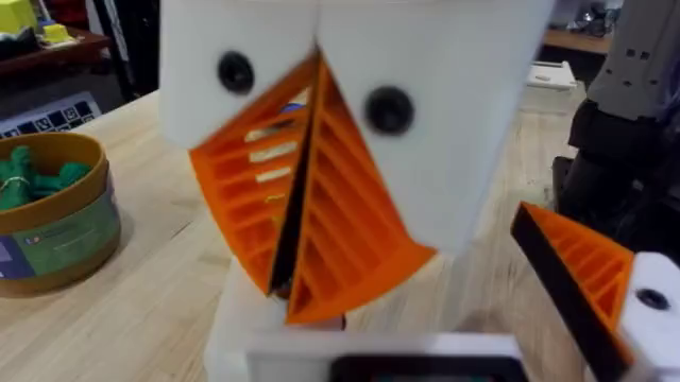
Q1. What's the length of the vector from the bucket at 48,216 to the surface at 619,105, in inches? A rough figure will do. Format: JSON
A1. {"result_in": 20}

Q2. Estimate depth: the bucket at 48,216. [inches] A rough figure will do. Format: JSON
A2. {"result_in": 12}

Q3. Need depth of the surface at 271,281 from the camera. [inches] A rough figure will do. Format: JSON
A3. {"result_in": 6}

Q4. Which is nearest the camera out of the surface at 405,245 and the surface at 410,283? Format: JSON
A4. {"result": "surface at 405,245"}

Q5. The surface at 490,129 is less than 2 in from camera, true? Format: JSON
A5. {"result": false}

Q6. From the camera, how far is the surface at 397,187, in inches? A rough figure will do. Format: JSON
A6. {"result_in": 4}

